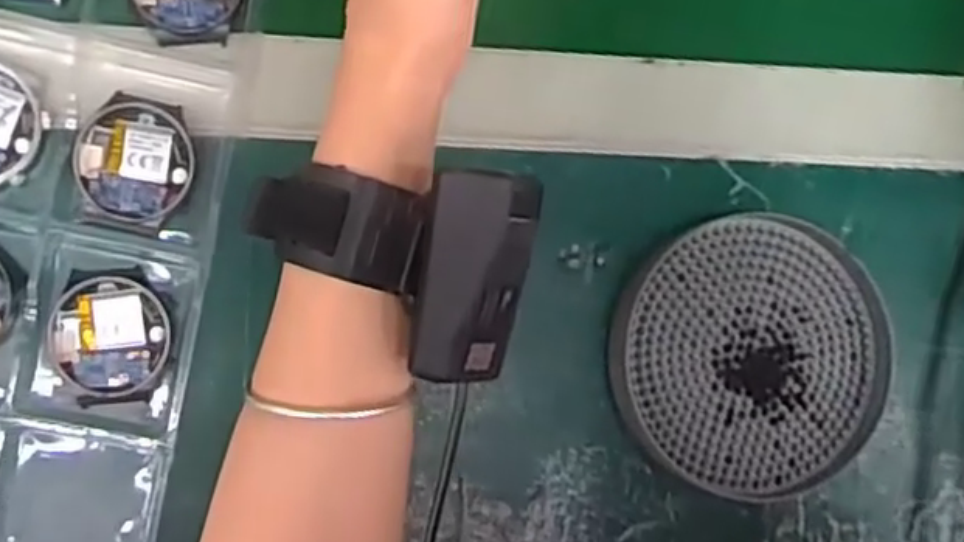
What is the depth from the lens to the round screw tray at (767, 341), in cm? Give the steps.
Edge pixels: (751, 212), (751, 503)
Real size across the view: about 12.0 cm
Size in the image = 503 - 212 = 291 px
Focal length: about 970 px
Depth = focal length * real size / size in the image = 970 * 12.0 / 291 = 40.0 cm
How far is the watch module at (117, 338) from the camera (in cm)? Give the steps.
Edge pixels: (107, 272), (107, 402)
Real size across the view: about 4.9 cm
Size in the image = 402 - 272 = 130 px
Depth = focal length * real size / size in the image = 970 * 4.9 / 130 = 36.6 cm
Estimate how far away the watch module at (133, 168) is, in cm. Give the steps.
Edge pixels: (133, 95), (133, 226)
Real size across the view: about 5.0 cm
Size in the image = 226 - 95 = 131 px
Depth = focal length * real size / size in the image = 970 * 5.0 / 131 = 37.0 cm
